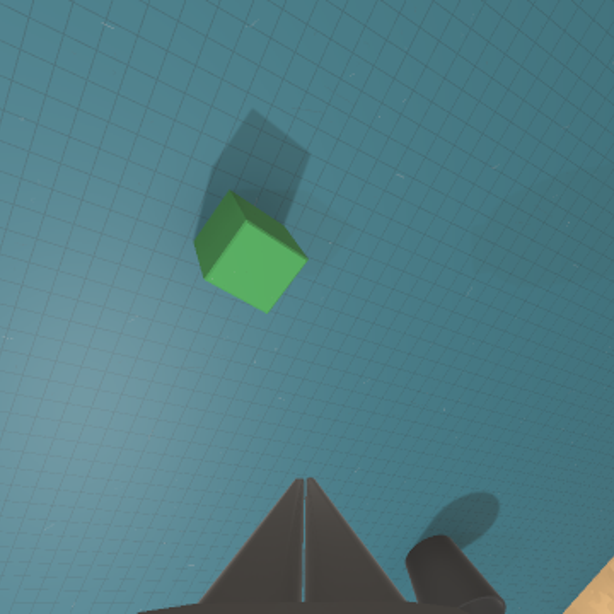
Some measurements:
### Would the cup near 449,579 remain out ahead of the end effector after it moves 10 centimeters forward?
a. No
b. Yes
b. Yes

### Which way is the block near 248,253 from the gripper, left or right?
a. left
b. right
a. left

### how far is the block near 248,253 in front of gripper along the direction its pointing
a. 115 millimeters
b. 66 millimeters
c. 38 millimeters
a. 115 millimeters

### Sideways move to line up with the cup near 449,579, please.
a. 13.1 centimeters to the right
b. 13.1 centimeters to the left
a. 13.1 centimeters to the right

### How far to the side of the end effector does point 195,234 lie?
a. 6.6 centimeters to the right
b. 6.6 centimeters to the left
b. 6.6 centimeters to the left

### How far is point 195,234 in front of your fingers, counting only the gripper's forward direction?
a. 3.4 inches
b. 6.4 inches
b. 6.4 inches

